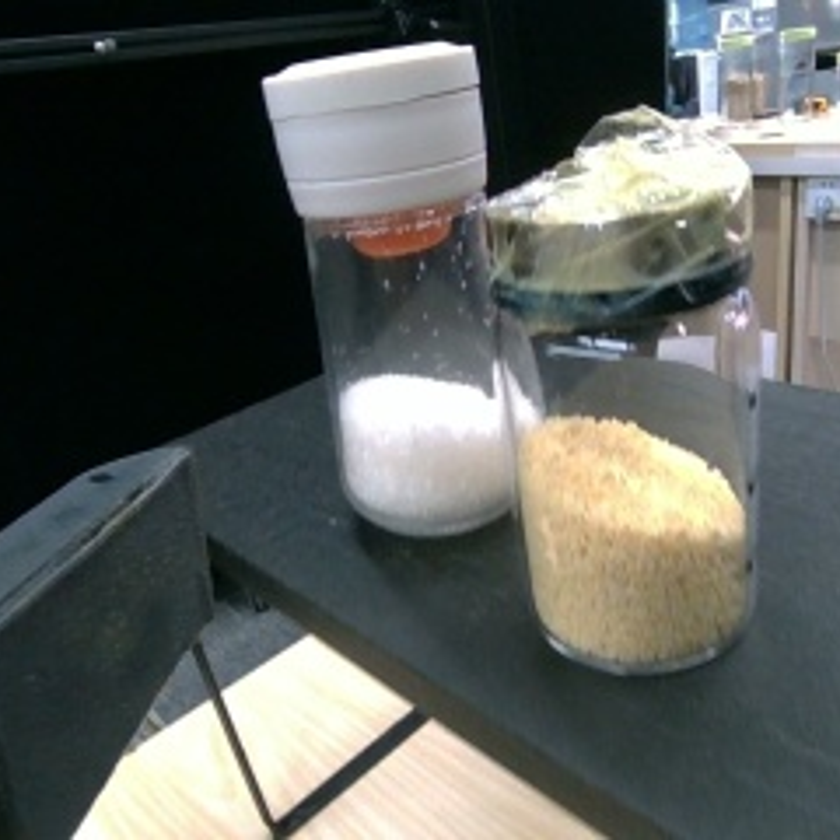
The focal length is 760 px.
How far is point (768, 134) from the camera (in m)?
1.692
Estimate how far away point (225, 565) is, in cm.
26.0
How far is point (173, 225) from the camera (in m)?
1.184
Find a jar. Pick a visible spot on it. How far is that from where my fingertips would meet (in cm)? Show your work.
Where the fingertips would meet: pixel (556, 465), depth: about 11.2 cm
Jar: pixel (376, 113), depth: about 18.8 cm
Forward = object depth - fingertip depth = 18.8 - 11.2 = 7.6 cm
Right of the fingertips: about -3.8 cm
Down from the fingertips: about -8.2 cm
Total distance = sqrt(forward^2 + right^2 + down^2) = sqrt(7.6^2 + (-3.8)^2 + (-8.2)^2) = 11.8 cm
